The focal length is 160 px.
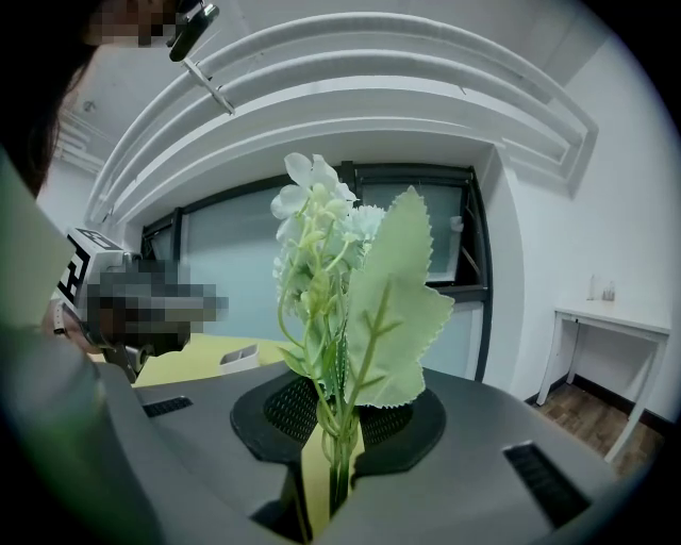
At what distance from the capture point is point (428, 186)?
0.999m

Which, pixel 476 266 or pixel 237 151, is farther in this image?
pixel 476 266

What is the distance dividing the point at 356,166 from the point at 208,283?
146.0 centimetres

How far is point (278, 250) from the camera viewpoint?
3.471ft

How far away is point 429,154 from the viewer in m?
0.799

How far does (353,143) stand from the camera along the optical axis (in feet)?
2.439

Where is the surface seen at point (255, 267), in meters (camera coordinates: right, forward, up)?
(-0.620, 1.073, 0.039)

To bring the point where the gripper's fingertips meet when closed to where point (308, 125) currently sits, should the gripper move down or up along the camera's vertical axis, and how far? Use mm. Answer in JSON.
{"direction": "up", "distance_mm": 873}

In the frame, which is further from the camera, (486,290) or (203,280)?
(203,280)

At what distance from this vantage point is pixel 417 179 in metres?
0.913

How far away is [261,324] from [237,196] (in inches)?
39.95

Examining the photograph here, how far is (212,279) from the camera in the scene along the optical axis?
3.643 feet

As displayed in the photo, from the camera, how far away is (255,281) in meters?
1.073

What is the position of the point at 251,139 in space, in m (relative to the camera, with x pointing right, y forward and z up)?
(-0.543, 0.723, 0.801)

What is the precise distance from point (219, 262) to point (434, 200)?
172.0 cm

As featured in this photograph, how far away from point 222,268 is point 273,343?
82.2 centimetres

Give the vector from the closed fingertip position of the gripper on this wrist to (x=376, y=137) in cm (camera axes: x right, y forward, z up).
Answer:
(19.0, 59.4, 77.9)

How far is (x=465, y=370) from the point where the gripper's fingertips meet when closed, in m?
1.424

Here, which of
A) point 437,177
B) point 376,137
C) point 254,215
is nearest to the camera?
point 376,137

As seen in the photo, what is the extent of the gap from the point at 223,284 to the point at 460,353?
1.857 m

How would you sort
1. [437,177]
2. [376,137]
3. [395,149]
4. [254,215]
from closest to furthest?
[376,137] < [395,149] < [437,177] < [254,215]

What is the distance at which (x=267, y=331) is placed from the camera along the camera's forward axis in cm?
106.7

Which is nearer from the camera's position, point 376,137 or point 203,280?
point 376,137

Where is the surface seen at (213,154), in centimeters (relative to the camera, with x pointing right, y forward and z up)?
(-86.3, 75.4, 79.4)

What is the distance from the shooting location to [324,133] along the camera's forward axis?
675 millimetres

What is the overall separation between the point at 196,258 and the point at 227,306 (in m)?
0.548

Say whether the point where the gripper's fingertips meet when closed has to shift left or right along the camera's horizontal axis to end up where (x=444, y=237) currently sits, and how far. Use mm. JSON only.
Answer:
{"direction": "right", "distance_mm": 792}
